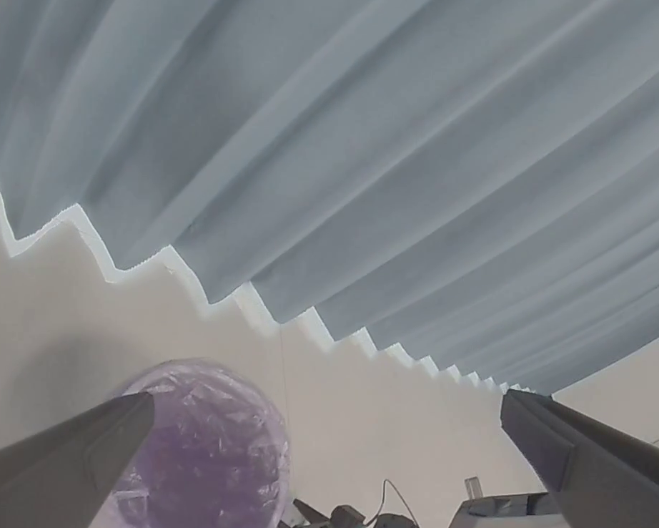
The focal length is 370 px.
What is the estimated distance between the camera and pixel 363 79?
482 millimetres

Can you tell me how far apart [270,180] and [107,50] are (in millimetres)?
321

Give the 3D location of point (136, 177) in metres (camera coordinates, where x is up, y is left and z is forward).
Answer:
(0.131, 0.304, 0.532)

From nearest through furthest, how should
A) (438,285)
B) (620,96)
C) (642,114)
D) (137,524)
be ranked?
1. (137,524)
2. (620,96)
3. (642,114)
4. (438,285)

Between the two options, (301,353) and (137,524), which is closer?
(137,524)

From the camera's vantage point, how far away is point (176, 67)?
430 mm

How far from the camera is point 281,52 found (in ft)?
1.252

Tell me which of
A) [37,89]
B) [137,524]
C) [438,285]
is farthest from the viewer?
[438,285]

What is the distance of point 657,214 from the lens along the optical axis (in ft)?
2.577

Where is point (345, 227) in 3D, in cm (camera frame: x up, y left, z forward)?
(6.9, -3.1, 70.7)

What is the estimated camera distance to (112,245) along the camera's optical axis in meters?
0.612

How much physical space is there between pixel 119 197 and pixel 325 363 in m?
0.663

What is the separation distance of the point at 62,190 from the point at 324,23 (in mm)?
479

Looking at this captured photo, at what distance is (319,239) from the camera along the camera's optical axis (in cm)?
73.8

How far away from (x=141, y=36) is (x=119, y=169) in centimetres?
26.3

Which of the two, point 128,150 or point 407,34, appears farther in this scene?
point 128,150

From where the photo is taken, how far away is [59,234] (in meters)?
0.586

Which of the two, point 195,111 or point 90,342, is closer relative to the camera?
point 195,111

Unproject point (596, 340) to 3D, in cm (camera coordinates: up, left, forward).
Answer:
(-38.9, -126.2, 153.7)

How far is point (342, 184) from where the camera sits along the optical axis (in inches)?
21.54

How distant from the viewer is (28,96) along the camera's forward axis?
0.389 m

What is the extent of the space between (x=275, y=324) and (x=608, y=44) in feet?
2.933

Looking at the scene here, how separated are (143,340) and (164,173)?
31.8 centimetres
